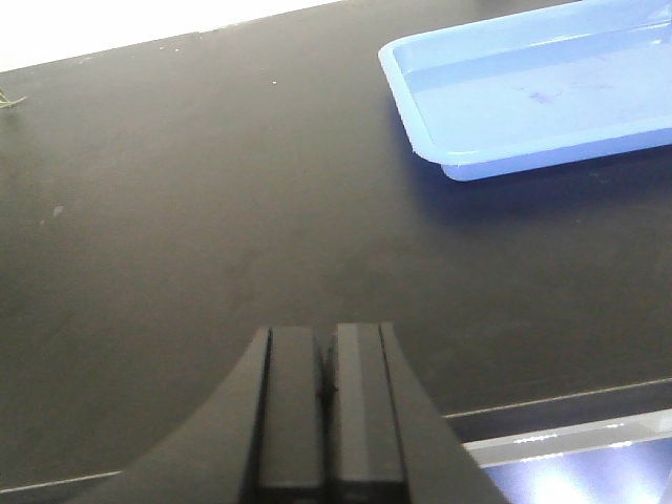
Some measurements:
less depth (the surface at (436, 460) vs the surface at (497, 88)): The surface at (436, 460)
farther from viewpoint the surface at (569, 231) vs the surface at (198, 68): The surface at (198, 68)
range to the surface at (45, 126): 62 cm
